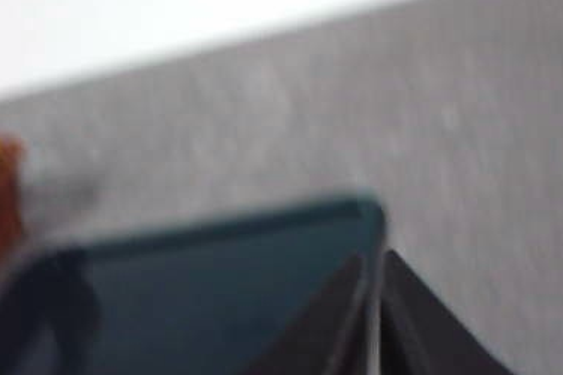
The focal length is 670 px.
Query: Work out how far the gripper fingertips are from the dark tray seen at (146, 326). I need it in cm. No need to be exact.
Result: about 31 centimetres
